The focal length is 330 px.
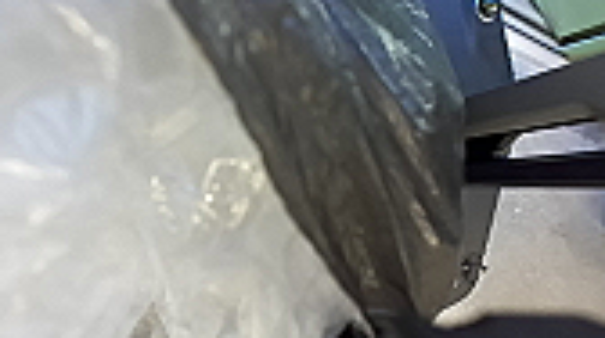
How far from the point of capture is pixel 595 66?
0.577ft

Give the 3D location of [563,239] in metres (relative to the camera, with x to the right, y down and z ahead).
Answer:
(0.877, 0.235, 1.096)

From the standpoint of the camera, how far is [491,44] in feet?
1.936

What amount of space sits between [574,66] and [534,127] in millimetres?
38

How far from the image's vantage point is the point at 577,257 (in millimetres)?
1114

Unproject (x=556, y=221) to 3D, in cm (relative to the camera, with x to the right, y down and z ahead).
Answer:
(84.8, 17.4, 109.0)

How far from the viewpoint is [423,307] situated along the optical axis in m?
0.137

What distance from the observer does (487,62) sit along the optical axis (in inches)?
23.01

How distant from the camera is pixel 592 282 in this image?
1.138 meters

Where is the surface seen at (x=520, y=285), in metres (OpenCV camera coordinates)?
(0.689, 0.370, 1.031)

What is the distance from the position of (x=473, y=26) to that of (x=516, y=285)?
85.3 cm

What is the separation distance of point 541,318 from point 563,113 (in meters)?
0.159

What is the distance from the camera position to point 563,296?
1.092 m

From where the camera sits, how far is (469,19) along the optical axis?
0.574m

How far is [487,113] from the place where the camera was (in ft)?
0.737
